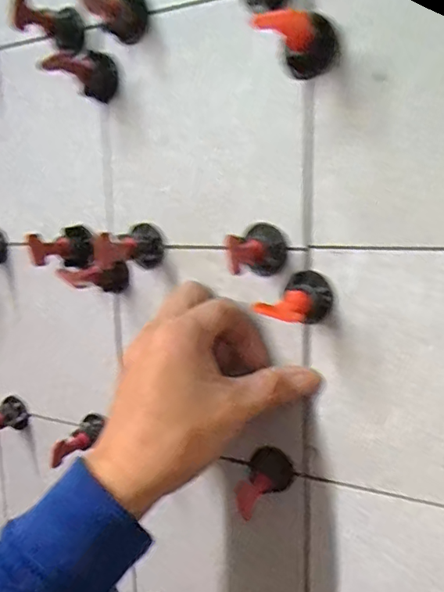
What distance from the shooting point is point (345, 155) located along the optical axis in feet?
0.934

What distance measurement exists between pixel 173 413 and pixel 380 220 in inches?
6.16

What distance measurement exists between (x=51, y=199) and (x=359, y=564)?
0.350 metres

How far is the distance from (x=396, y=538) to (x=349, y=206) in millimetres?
206

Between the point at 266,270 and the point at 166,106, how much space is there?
0.128 meters

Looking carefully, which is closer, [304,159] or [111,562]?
[111,562]

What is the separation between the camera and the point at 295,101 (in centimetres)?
29.4

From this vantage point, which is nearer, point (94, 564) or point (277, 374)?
point (94, 564)

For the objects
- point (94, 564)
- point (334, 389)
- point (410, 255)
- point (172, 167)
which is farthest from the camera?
point (172, 167)

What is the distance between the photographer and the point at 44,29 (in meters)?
0.350

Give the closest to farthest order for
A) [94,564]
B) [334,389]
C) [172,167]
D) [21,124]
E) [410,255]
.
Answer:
[94,564] < [410,255] < [334,389] < [172,167] < [21,124]

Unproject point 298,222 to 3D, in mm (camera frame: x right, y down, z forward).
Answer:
(46, -44, 304)

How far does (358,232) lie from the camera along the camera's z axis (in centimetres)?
28.9

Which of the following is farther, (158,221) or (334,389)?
(158,221)

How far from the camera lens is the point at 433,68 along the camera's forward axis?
258 millimetres

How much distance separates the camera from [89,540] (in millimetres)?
249

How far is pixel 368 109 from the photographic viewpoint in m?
0.276

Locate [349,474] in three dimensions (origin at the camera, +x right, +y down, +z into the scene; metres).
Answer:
(0.081, 0.112, 0.313)

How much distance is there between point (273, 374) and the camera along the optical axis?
0.300m

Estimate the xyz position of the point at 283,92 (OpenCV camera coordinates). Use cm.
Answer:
(3.6, -11.9, 29.7)

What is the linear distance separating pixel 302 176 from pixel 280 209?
0.079 feet

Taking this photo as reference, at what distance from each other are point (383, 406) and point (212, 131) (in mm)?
202

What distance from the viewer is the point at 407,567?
12.06 inches
